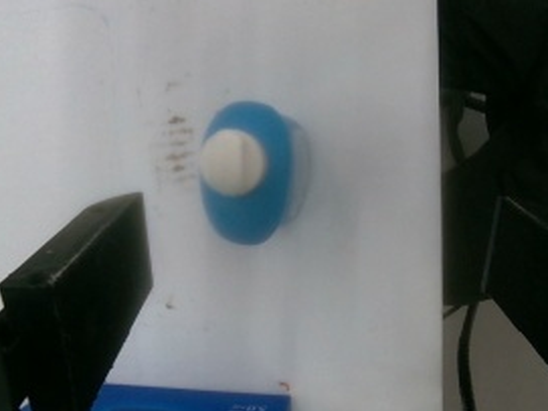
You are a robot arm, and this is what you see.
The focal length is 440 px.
I need the width of the white cap at x=233, y=152. Give it in inches. -> 1.3
From the camera, how far is the white cap at x=233, y=152 in inches? -> 8.3
